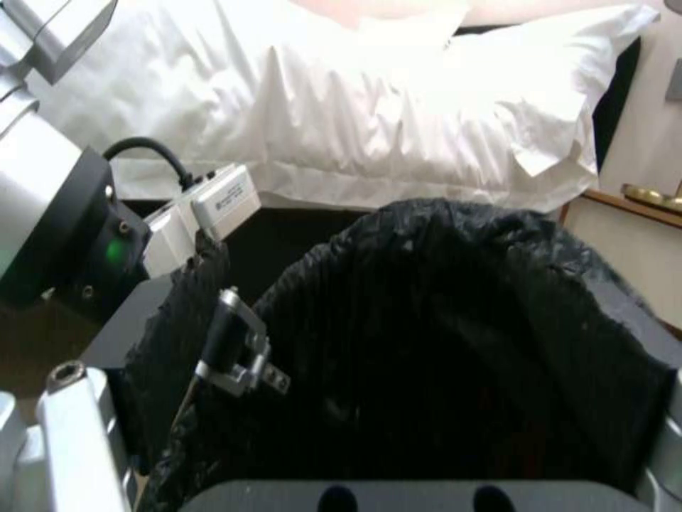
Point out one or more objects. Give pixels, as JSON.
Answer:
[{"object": "trash bin", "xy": [455, 370]}]

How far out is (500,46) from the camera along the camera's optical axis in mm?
1217

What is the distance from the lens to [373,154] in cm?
58.0

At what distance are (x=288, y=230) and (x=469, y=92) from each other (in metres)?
0.446

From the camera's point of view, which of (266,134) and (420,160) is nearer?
(266,134)

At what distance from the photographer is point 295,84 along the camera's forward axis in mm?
495

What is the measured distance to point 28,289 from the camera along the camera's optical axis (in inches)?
6.19

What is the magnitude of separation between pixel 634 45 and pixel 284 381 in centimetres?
139.6

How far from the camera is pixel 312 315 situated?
0.863ft

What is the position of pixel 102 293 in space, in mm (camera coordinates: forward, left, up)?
(174, 122, -15)

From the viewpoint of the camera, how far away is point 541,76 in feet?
3.455

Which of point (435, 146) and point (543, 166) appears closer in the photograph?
point (435, 146)

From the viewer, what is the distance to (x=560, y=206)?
0.826m

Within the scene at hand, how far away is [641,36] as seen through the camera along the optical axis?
3.559 feet

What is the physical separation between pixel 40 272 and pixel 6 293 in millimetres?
17

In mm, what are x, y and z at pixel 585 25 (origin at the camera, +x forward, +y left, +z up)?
(1080, -771, 544)

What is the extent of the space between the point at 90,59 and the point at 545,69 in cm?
116.6

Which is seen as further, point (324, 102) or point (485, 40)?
point (485, 40)
